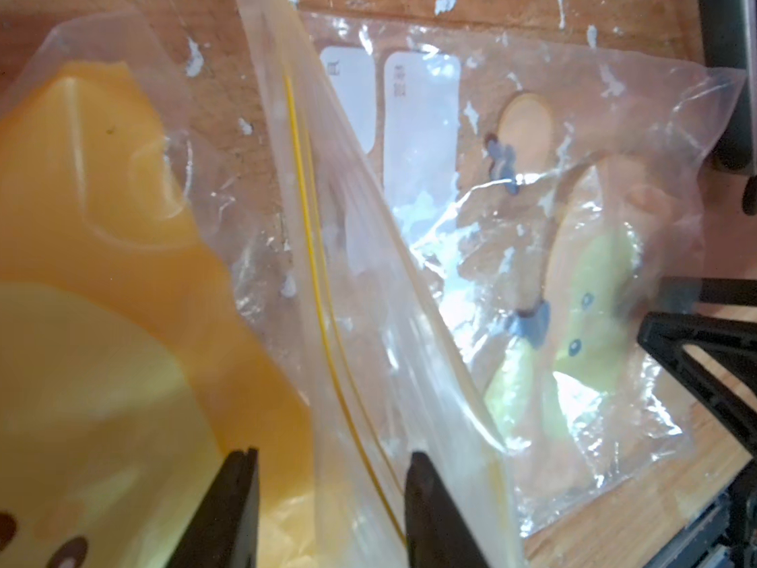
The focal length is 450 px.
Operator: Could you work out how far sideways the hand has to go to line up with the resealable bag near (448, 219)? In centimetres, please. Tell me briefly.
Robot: 3.7 centimeters right, more or less.
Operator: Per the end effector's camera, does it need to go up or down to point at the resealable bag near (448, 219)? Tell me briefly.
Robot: Up from the camera's view.
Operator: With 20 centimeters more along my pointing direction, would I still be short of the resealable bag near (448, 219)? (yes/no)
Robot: no
